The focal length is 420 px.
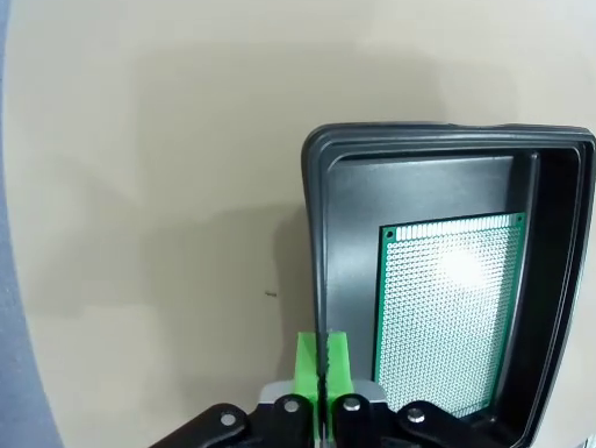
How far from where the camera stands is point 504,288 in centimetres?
19.3

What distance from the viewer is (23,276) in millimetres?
149

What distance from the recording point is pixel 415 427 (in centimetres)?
10.5

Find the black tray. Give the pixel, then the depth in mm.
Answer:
[450,137], 130 mm

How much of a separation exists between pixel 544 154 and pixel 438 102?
0.058 meters

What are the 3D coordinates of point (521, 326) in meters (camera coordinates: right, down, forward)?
(0.120, 0.055, 0.200)

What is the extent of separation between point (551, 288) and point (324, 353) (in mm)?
125

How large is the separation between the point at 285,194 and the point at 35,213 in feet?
0.347

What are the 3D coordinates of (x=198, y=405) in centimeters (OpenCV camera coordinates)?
(-5.1, 8.9, 19.2)

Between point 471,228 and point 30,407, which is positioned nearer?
point 471,228

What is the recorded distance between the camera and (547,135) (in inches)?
5.69

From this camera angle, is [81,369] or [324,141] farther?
[81,369]

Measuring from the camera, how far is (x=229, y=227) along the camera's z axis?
17.6 centimetres

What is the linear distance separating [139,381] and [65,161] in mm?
104

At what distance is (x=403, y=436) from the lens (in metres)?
0.105

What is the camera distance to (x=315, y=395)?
0.418 ft

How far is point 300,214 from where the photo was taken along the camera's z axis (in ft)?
0.608

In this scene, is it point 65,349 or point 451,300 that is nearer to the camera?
point 65,349
